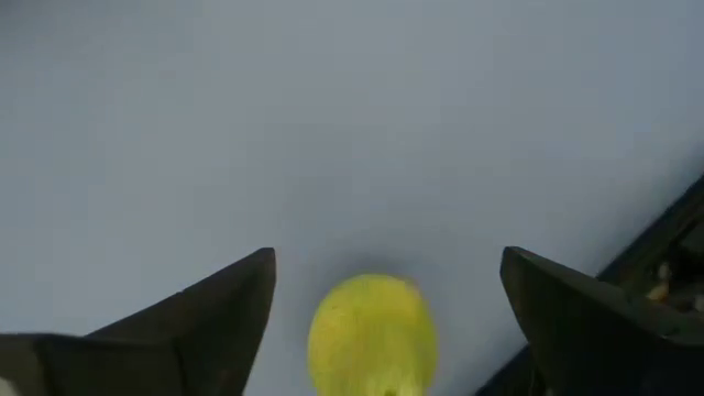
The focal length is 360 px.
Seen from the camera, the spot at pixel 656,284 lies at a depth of 19.6 centimeters.
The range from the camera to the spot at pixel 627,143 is 20.6 centimeters.
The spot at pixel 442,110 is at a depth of 20.4 centimeters.
